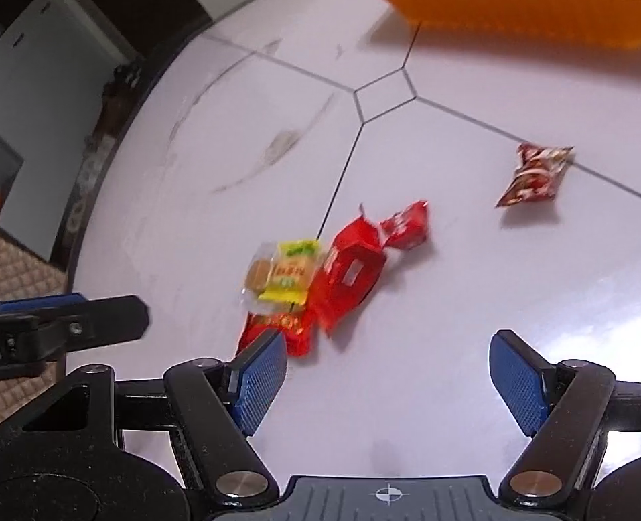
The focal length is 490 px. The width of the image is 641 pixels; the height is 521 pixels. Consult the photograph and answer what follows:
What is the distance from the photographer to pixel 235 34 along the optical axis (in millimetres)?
608

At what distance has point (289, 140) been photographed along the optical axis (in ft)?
1.363

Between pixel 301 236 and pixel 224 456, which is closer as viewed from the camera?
pixel 224 456

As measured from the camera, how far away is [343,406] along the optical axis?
267 millimetres

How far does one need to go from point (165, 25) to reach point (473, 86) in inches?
124.41

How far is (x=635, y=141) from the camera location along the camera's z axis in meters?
0.246

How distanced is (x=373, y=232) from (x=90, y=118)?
9.443ft

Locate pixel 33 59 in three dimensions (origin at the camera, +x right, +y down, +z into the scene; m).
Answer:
(-1.633, -1.053, 2.294)

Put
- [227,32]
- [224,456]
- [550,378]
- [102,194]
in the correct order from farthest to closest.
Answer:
[227,32] → [102,194] → [550,378] → [224,456]

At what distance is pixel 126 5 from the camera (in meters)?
2.794

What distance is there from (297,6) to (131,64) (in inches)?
114.23

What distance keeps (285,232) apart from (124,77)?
120.74 inches

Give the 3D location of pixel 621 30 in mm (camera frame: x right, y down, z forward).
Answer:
(198, -153, 265)

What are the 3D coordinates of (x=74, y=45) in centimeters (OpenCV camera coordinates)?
(-157.6, -127.6, 264.1)

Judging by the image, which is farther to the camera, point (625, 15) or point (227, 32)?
point (227, 32)

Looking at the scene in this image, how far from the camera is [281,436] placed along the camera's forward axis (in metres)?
0.278

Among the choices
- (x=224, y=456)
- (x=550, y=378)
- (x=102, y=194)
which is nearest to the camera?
(x=224, y=456)

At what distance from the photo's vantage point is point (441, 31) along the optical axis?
391mm

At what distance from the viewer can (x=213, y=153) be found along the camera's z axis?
47.0cm

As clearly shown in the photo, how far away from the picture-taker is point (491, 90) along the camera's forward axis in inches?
12.81

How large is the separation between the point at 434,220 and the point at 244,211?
16.5 centimetres

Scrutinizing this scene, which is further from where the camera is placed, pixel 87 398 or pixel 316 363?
pixel 316 363

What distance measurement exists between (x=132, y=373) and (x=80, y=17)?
3193 millimetres
